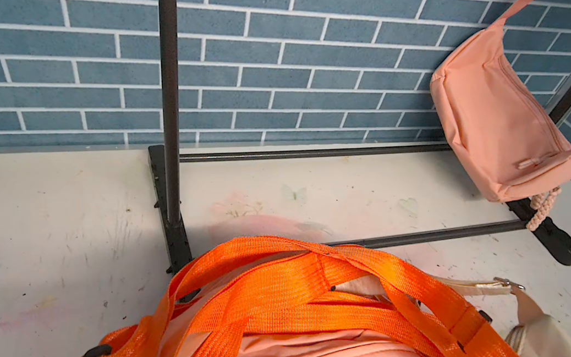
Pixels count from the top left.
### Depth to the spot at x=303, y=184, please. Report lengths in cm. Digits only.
61.3

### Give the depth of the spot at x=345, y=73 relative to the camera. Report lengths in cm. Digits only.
65.2

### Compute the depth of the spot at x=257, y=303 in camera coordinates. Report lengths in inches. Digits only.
12.1

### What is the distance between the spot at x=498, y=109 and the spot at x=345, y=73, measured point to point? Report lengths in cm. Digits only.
25.9

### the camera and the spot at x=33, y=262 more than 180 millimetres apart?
yes

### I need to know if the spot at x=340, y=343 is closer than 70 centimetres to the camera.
yes

